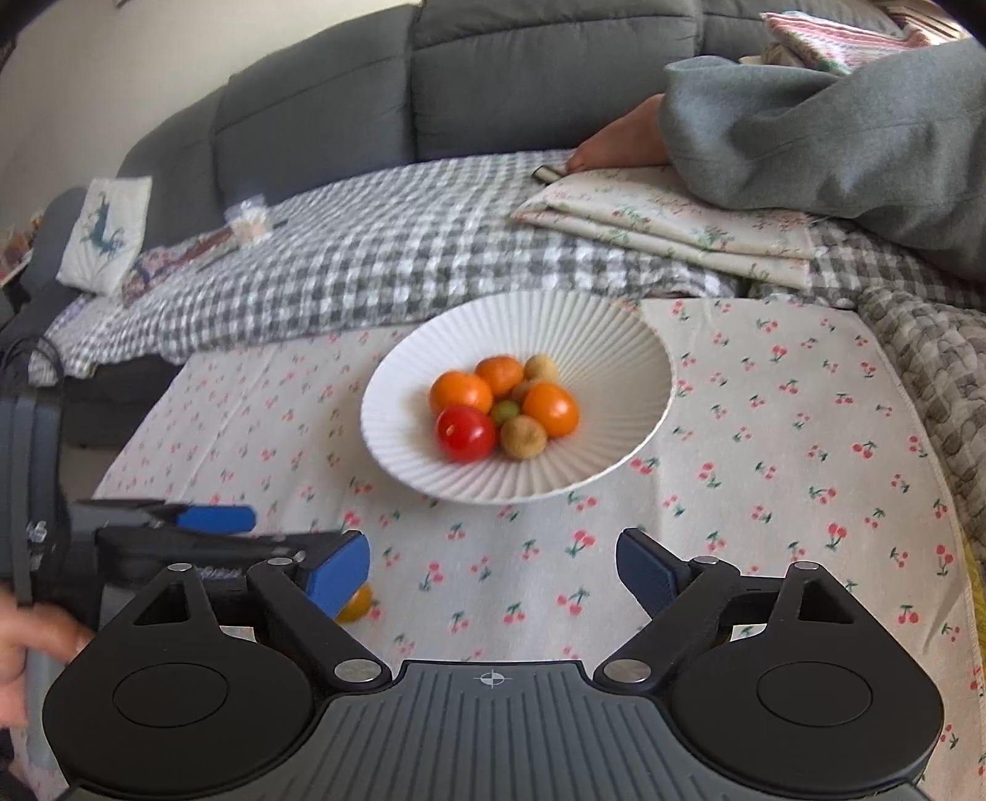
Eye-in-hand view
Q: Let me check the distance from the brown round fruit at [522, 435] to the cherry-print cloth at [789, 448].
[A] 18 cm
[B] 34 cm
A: A
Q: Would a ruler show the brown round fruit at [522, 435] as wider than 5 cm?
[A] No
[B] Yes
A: A
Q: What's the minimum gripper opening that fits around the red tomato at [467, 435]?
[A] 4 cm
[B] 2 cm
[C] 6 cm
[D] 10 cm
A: A
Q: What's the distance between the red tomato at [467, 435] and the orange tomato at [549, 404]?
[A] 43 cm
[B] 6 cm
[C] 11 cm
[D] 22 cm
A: B
